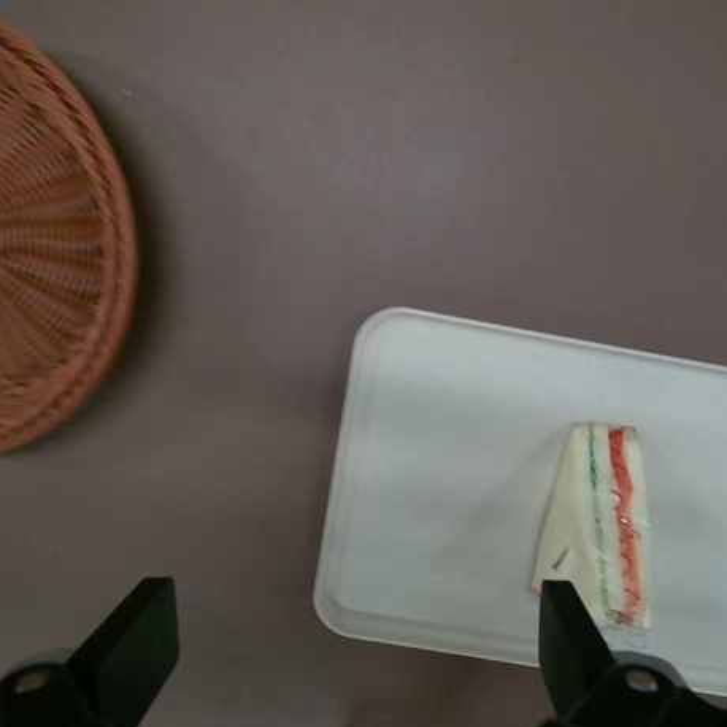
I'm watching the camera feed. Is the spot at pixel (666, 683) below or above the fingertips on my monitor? In the camera image, the spot at pixel (666, 683) is below the fingertips.
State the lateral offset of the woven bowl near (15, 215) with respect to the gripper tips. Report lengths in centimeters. Best guess: 25.7 centimeters left.
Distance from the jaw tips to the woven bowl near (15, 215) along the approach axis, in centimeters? About 28.3 centimeters, forward only.
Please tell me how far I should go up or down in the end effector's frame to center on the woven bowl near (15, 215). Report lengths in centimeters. You need 12.7 centimeters up.
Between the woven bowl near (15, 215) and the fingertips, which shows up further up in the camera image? The woven bowl near (15, 215) is further up in the camera image.
